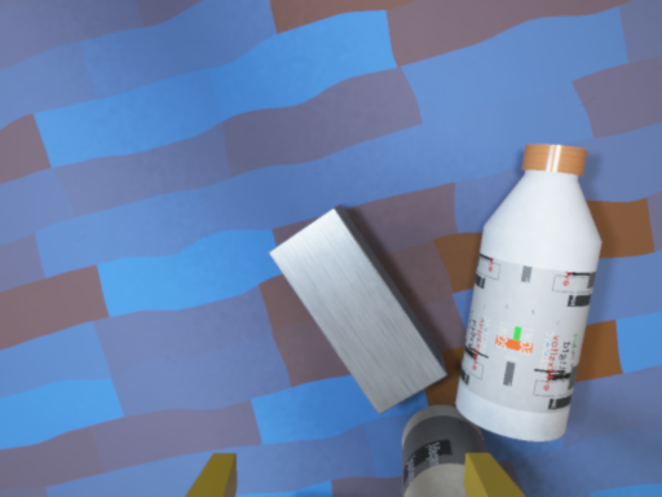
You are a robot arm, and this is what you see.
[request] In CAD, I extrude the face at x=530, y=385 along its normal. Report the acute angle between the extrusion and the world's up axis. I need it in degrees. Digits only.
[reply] 1
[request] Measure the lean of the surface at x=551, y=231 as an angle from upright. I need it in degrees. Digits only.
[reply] 61
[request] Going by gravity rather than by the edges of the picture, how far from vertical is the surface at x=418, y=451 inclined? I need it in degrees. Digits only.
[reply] 0
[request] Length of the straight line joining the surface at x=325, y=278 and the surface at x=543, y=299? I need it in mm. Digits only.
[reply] 113
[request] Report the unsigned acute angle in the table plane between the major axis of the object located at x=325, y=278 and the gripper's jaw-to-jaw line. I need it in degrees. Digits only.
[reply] 55
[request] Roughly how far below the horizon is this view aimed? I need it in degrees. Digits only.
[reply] 79
